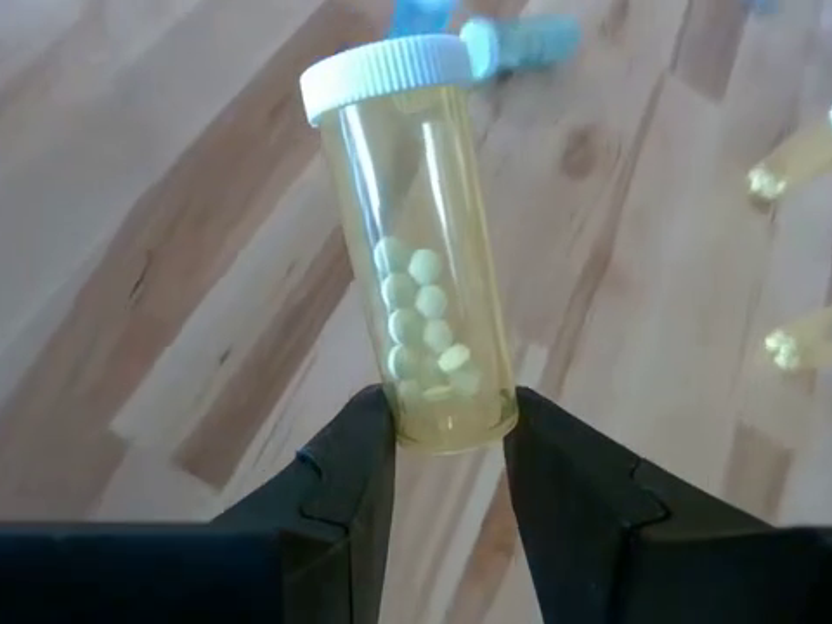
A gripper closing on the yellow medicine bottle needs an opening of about 2.3 cm.
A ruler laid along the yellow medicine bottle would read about 6.5 cm.
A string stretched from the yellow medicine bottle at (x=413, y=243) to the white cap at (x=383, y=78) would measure 2.5 cm.
